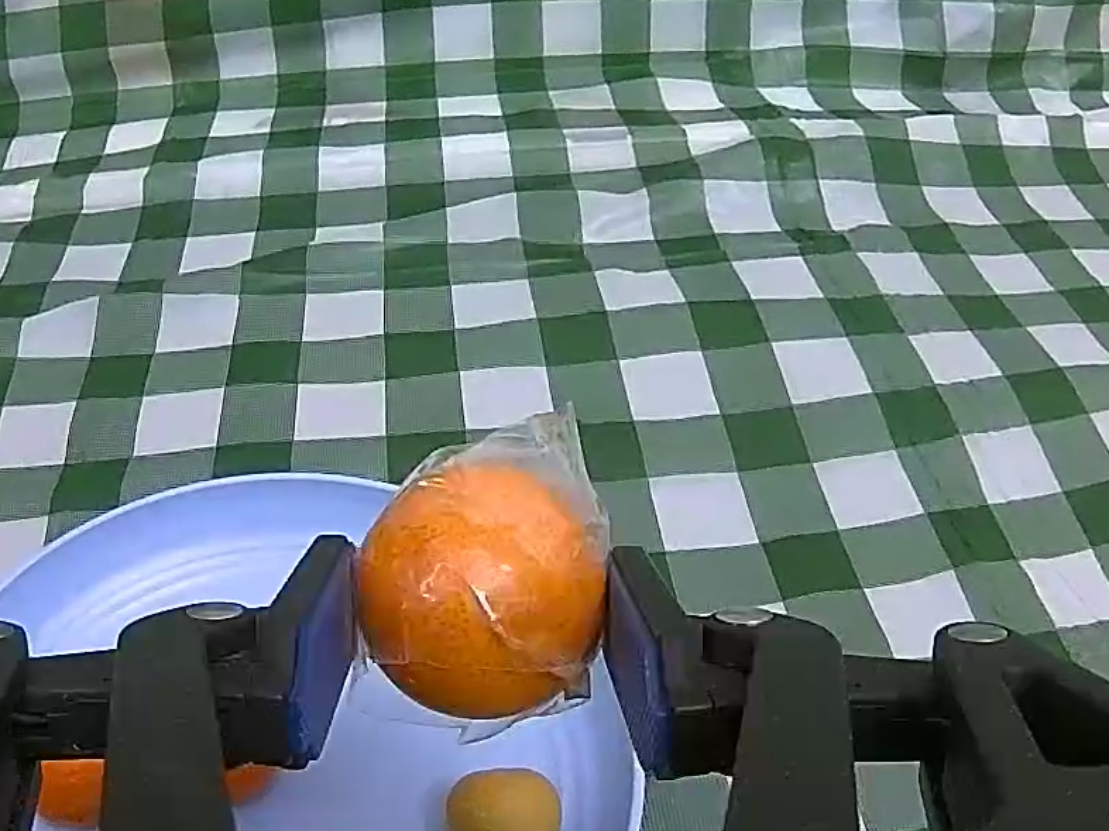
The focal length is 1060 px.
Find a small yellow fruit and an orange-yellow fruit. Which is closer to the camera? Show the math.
Small yellow fruit: pixel (494, 809), depth ≈ 23.5 cm
Orange-yellow fruit: pixel (479, 573), depth ≈ 12.1 cm
Compare the depths: 12.1 < 23.5
Closer: orange-yellow fruit
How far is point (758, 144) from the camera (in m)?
0.516
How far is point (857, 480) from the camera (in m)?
0.359
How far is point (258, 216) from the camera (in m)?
0.500
